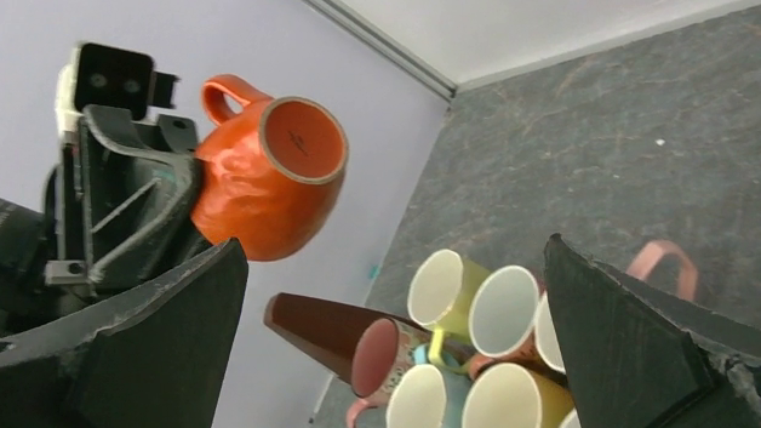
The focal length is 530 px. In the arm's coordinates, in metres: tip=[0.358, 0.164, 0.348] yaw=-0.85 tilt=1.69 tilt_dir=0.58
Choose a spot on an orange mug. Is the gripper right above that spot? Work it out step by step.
Orange mug: pixel (272, 153)
Where the gripper would land: below the image
Offset right in the image ≈ -0.030 m
Offset up in the image ≈ 0.050 m
Image right, in the arm's axes = (cos(yaw), sin(yaw)) = (cos(-0.85), sin(-0.85)) = (0.660, -0.751)
Image up, in the arm's axes = (-sin(yaw), cos(yaw)) = (0.751, 0.660)
Move = offset right × image right + offset up × image up = -0.030 × (0.660, -0.751) + 0.050 × (0.751, 0.660) = (0.018, 0.056) m
New position = tip + move = (0.358, 0.164) + (0.018, 0.056) = (0.376, 0.220) m
Distance to move = √(0.018² + 0.056²) = 0.059 m
Lined up (within 0.02 m)? 0.059 ≥ 0.02, so no
